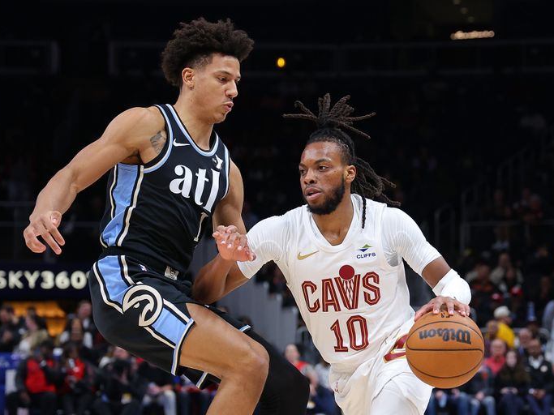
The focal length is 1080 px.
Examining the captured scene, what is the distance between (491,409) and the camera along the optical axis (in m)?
13.9

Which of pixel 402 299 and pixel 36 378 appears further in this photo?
pixel 36 378

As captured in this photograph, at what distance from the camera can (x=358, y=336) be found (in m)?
6.38

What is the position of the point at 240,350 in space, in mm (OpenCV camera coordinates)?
(-186, 728, 5495)

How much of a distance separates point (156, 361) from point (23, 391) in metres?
9.01

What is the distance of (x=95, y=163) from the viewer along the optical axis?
5.57 meters

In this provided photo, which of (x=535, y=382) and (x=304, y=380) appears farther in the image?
(x=535, y=382)

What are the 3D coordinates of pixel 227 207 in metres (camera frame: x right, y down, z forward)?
(-0.29, 0.00, 6.26)

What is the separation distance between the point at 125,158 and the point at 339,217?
4.70 feet

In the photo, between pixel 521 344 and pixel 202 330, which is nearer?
pixel 202 330

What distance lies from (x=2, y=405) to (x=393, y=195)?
8378 millimetres

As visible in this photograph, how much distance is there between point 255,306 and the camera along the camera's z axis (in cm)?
1834

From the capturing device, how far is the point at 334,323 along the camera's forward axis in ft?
21.0

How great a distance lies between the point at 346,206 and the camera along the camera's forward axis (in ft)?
21.3

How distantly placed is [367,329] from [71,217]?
1367cm

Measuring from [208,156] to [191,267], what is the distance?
12940 millimetres

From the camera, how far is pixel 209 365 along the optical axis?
554 cm

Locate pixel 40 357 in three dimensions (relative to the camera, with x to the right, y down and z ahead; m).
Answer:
(-3.16, 2.00, 14.43)

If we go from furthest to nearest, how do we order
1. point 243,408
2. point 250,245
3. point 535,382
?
point 535,382 → point 250,245 → point 243,408

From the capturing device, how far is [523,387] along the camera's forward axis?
14066 mm

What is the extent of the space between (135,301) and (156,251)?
1.07 ft

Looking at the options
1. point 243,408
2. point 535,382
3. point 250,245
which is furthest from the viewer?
point 535,382

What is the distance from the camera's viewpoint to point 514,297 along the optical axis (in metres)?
16.2
